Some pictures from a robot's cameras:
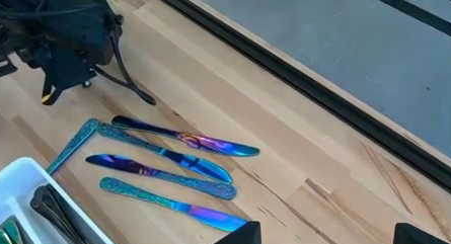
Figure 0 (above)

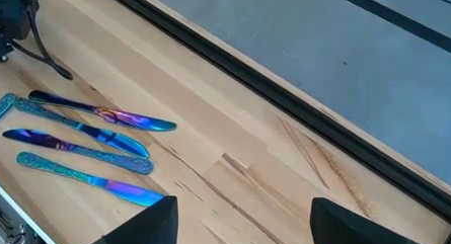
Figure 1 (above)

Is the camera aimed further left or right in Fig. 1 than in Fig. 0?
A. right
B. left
A
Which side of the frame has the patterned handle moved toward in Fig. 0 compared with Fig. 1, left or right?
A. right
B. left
A
